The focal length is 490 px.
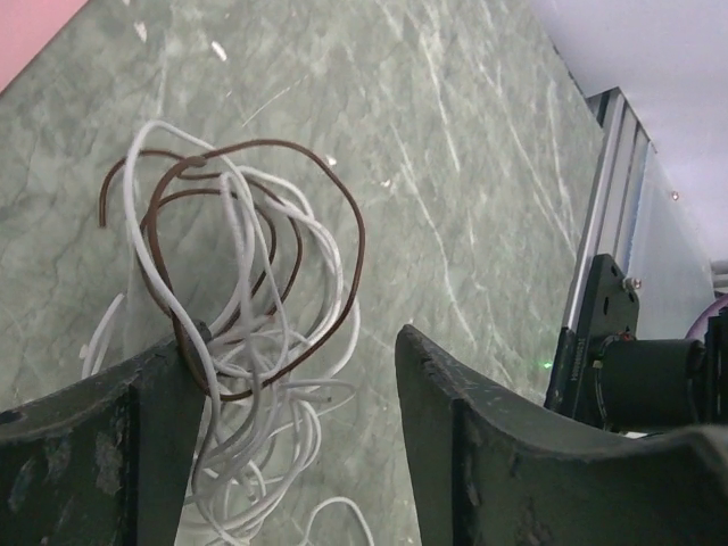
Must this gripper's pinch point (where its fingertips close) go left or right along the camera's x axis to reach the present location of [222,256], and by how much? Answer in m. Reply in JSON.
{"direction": "left", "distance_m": 0.036}

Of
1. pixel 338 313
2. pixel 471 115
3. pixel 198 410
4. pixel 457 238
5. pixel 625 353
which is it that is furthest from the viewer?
pixel 625 353

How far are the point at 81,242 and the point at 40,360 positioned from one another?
3.9cm

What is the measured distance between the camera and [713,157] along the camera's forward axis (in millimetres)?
521

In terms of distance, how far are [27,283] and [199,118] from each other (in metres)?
0.09

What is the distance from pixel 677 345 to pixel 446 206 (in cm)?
17.9

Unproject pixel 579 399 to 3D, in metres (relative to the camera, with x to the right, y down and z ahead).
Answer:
(0.142, 0.084, 0.335)

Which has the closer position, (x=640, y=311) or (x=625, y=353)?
(x=625, y=353)

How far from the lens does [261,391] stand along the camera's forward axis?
179mm

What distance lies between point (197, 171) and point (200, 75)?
0.132 ft

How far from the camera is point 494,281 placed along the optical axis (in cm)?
30.6

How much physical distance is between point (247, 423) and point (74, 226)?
8.6 centimetres

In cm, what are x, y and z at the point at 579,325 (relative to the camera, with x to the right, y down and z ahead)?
(15.4, 3.8, 36.7)

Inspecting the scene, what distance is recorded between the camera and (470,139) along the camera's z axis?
12.29 inches

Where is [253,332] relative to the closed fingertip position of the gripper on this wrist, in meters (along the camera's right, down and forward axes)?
(-0.023, 0.004, 0.034)

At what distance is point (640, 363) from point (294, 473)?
0.25m

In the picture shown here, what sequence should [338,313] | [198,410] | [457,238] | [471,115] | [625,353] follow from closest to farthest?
[198,410] → [338,313] → [457,238] → [471,115] → [625,353]

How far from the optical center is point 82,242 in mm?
152

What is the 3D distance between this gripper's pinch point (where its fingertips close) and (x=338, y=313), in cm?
7.0

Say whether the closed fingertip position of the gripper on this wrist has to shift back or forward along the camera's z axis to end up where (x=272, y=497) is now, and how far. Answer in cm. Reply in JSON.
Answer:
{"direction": "forward", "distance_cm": 2.8}

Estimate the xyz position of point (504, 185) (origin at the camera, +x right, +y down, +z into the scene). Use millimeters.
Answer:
(91, -57, 330)

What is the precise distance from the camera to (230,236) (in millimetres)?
188

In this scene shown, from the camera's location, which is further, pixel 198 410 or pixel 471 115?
pixel 471 115

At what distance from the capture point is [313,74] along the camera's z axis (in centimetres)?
23.1

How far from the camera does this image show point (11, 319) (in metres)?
0.14

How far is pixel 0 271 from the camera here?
0.14 meters

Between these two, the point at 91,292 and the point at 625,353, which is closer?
the point at 91,292
